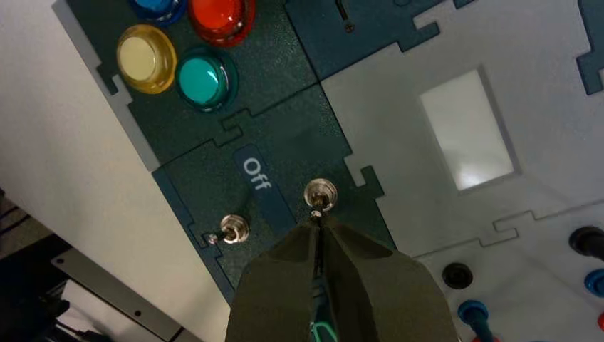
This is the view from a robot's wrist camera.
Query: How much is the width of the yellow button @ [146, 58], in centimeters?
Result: 3
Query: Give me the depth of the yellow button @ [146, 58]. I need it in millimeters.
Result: 146
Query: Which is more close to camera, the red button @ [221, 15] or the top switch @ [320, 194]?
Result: red button
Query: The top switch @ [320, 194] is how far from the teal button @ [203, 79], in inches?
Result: 3
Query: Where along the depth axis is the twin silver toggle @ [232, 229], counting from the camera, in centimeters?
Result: 17
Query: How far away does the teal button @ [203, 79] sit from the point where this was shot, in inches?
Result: 6
